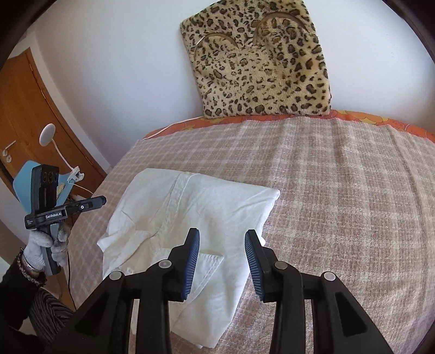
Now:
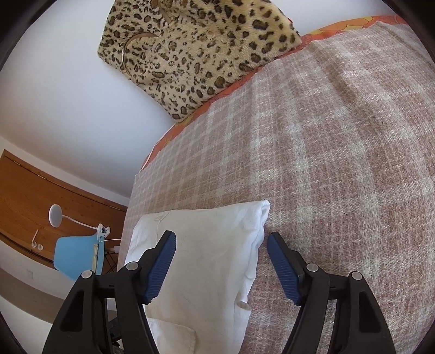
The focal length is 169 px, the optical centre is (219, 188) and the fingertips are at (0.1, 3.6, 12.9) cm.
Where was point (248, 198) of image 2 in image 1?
[265, 186]
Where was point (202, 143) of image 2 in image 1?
[231, 143]
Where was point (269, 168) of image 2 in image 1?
[282, 176]
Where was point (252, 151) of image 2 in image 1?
[273, 163]
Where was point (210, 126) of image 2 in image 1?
[241, 135]
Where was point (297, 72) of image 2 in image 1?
[317, 133]
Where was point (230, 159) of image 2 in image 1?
[255, 162]
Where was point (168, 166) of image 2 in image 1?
[188, 146]
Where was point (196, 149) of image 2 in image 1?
[224, 145]
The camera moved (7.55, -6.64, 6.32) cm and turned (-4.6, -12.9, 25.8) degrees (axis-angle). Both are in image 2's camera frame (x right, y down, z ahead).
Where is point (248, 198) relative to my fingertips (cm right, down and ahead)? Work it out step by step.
Match in image 1: (265, 186)
Lens distortion: small
Without the rotation = (265, 186) rotated by (4.6, 12.9, -25.8) degrees = (299, 141)
Disparity in y = 141 - 198 = -57 px
Pixels from centre = 141 - 188 = -47 px
Depth = (focal length · move down - pixels from centre · move ahead) / disparity = (169 · (-6.64) - (-47) · 6.32) / (-57) = (-1122.16 - (-297.04)) / (-57) = -825.12 / (-57) = 14.5 cm
Right of the camera = (x - centre x) · depth / focal length = (248 - 219) · 14.5 / 169 = 2.5 cm
Down from the camera = (y - centre y) · depth / focal length = (198 - 188) · 14.5 / 169 = 0.9 cm
From the fingertips = (right, down, depth) - fingertips = (2.5, 0.9, 14.5) - (0.1, 3.6, 12.9) = (2.4, -2.7, 1.6) cm
Between the fingers? no
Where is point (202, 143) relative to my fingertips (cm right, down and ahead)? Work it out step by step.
Match in image 1: (231, 143)
Lens distortion: small
Without the rotation = (231, 143) rotated by (4.6, 12.9, -25.8) degrees = (244, 118)
Disparity in x = 244 - 202 = 42 px
Pixels from centre = 244 - 219 = 25 px
Depth = (focal length · move right - pixels from centre · move ahead) / disparity = (169 · 7.55 - 25 · 6.32) / 42 = (1275.95 - 158) / 42 = 1117.95 / 42 = 26.6 cm
Right of the camera ≈ -2.7 cm
Down from the camera ≈ -7.4 cm
From the fingertips = (right, down, depth) - fingertips = (-2.7, -7.4, 26.6) - (0.1, 3.6, 12.9) = (-2.8, -11.0, 13.7) cm
Between the fingers? no
